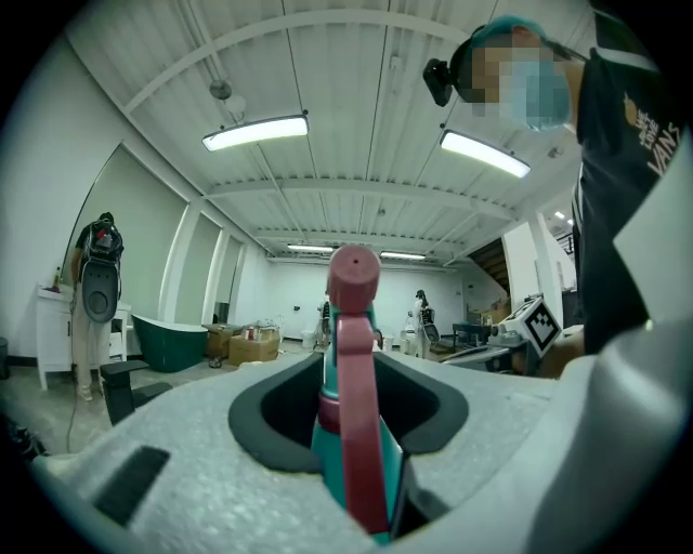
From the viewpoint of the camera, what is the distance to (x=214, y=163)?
1.763 meters

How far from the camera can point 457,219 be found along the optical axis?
2.832 metres

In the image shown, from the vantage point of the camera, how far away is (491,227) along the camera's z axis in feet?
9.385

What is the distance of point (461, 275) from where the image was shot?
5.092 m

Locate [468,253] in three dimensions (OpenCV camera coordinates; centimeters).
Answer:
(345.3, -58.9, 403.9)

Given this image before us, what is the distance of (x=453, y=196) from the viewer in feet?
7.172

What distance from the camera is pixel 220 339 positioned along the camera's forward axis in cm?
218.3

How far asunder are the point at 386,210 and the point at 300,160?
1.723 meters

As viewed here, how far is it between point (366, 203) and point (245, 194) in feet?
6.772

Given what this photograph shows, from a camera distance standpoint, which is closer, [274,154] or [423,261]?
[274,154]

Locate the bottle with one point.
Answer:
(352,369)

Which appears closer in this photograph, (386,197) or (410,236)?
(386,197)

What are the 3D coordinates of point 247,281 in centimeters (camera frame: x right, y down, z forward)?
(-265.2, 20.2, 395.0)

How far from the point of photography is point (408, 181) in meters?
2.116

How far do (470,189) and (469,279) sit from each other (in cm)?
416.0

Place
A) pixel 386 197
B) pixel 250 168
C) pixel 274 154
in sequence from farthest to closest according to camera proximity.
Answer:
1. pixel 386 197
2. pixel 250 168
3. pixel 274 154

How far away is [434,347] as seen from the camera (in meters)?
4.074

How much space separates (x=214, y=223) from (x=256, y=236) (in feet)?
3.683
